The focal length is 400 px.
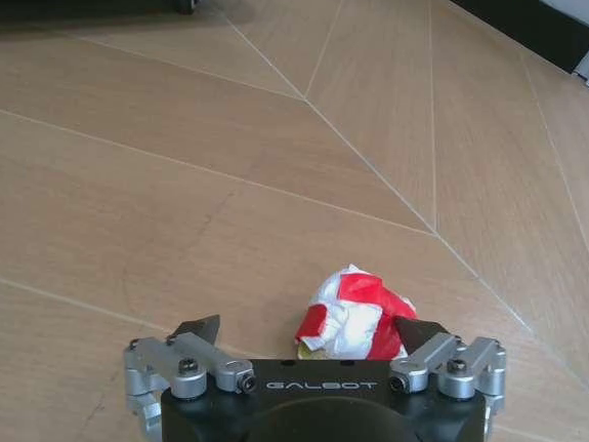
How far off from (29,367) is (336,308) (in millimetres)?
157

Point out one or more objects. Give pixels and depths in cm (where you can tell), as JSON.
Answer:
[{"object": "red-and-white wrapper", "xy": [356, 316], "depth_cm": 20.4}, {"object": "floor", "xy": [274, 137]}]

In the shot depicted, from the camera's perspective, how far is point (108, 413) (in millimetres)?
189

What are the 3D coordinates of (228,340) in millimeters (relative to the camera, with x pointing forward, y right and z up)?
(230, -38, -70)

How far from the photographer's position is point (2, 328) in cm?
20.3

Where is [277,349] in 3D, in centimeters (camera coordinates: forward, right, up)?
(23.3, -1.0, -7.5)

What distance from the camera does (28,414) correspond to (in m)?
0.18

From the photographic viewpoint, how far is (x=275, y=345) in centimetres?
23.3

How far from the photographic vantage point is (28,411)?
0.596 ft

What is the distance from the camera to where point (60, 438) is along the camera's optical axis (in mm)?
178

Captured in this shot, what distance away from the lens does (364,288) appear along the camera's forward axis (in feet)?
0.69

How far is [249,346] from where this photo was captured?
22.9 centimetres
